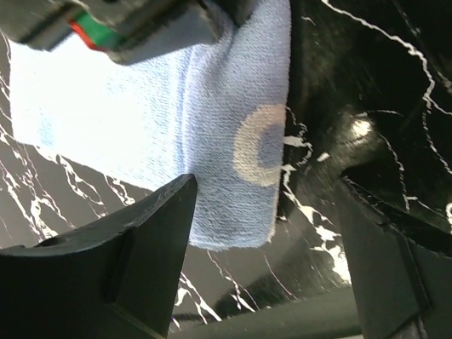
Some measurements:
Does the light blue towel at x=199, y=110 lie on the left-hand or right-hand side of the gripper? left
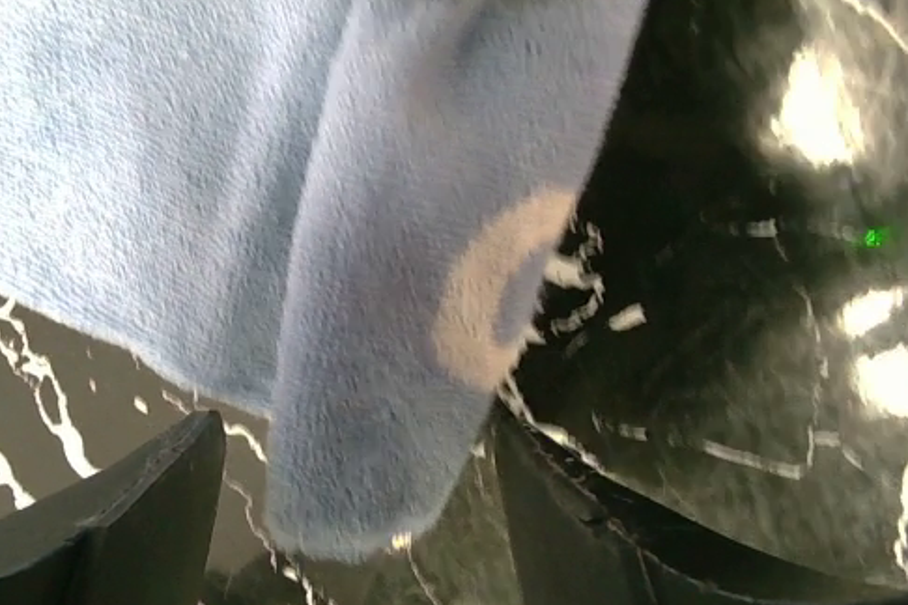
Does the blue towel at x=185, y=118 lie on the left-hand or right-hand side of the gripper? left
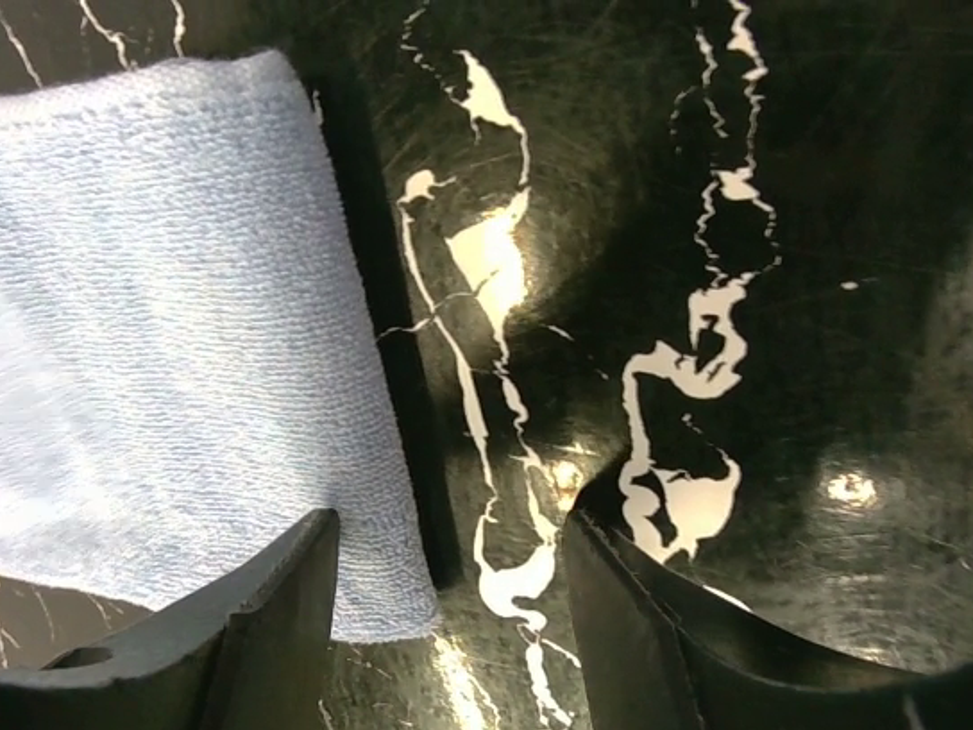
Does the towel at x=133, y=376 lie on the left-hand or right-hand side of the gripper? left
